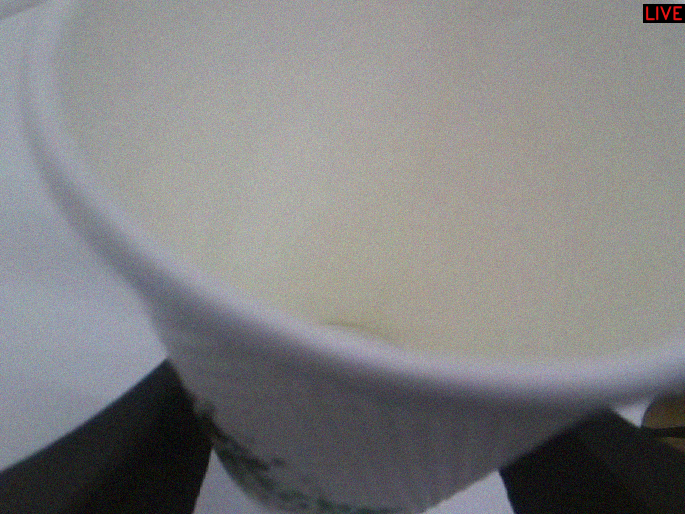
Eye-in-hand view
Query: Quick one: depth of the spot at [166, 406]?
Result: 84 mm
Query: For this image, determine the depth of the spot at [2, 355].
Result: 226 mm
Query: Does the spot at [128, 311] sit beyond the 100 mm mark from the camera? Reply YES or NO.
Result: YES
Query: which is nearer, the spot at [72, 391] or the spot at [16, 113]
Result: The spot at [72, 391]
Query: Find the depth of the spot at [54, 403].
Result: 212 mm
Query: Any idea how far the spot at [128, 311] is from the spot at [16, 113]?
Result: 221 mm
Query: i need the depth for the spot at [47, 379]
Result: 220 mm
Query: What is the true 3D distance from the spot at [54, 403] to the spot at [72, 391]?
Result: 7 mm
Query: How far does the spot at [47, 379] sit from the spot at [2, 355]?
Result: 25 mm
